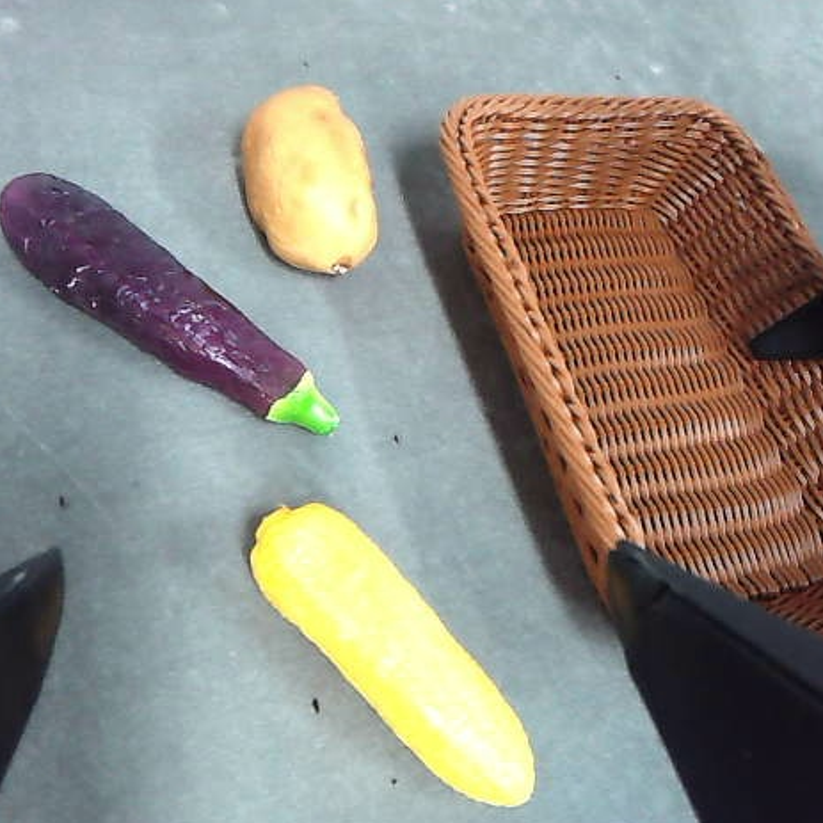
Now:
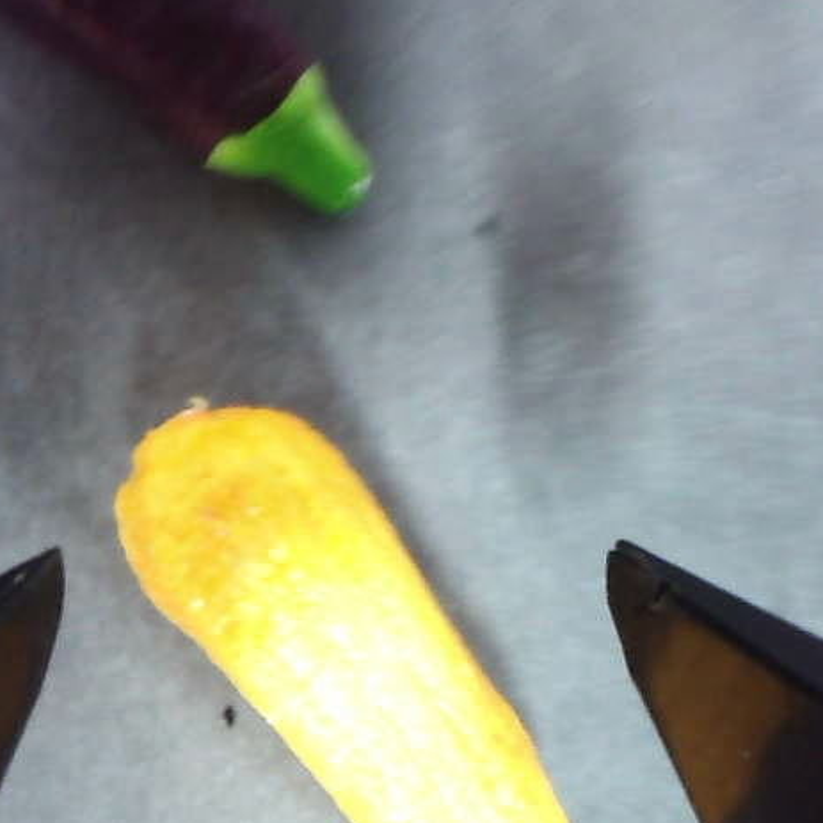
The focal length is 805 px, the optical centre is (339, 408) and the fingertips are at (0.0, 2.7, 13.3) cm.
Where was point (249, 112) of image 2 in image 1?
[286, 389]
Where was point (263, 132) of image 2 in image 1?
[291, 399]
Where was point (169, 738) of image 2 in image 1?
[286, 721]
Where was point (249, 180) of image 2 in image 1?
[286, 423]
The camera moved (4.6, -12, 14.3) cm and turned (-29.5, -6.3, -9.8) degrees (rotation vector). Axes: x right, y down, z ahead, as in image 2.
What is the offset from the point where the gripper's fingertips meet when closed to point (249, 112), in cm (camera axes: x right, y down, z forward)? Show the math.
Match in image 1: (286, 389)
Lens distortion: small
Corrected for the turn = (286, 389) rotated by (29.5, 6.3, 9.8) degrees = (420, -73)
Shift in y = -73 - 112 = -185 px
Pixels from centre = -73 - 408 = -481 px
Depth = (focal length * move down - pixels from centre * move ahead) / shift = (805 * (-12) - (-481) * 14.3) / (-185) = (-9660 - (-6878.3)) / (-185) = -2781.7 / (-185) = 15.0 cm
Right of the camera = (x - centre x) * depth / focal length = (249 - 339) * 15.0 / 805 = -1.7 cm
Down from the camera = (y - centre y) * depth / focal length = (112 - 408) * 15.0 / 805 = -5.5 cm
Offset = (right, down, depth) - fingertips = (-1.7, -5.5, 15.0) - (0.0, 2.7, 13.3) = (-1.7, -8.2, 1.7) cm
Would the fingertips close on that exact spot? no
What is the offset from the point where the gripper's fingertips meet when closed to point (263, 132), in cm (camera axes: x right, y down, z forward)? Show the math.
Match in image 1: (291, 399)
Lens distortion: small
Corrected for the turn = (291, 399) rotated by (29.5, 6.3, 9.8) degrees = (423, -59)
Shift in y = -59 - 132 = -191 px
Pixels from centre = -59 - 408 = -467 px
Depth = (focal length * move down - pixels from centre * move ahead) / shift = (805 * (-12) - (-467) * 14.3) / (-191) = (-9660 - (-6678.1)) / (-191) = -2981.9 / (-191) = 15.6 cm
Right of the camera = (x - centre x) * depth / focal length = (263 - 339) * 15.6 / 805 = -1.5 cm
Down from the camera = (y - centre y) * depth / focal length = (132 - 408) * 15.6 / 805 = -5.3 cm
Offset = (right, down, depth) - fingertips = (-1.5, -5.3, 15.6) - (0.0, 2.7, 13.3) = (-1.5, -8.0, 2.3) cm
Would the fingertips close on that exact spot? no
